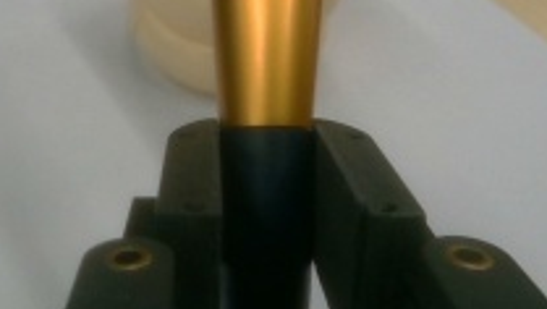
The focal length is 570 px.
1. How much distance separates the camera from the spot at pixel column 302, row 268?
about 9.3 centimeters
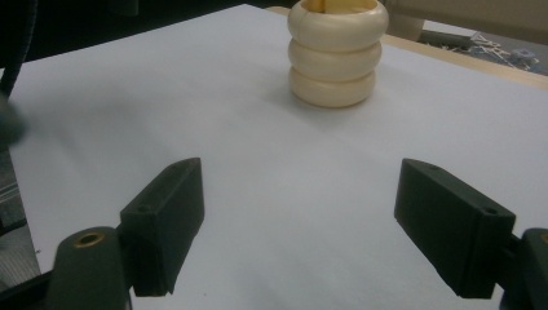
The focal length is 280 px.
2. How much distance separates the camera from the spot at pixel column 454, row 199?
about 7.4 centimeters
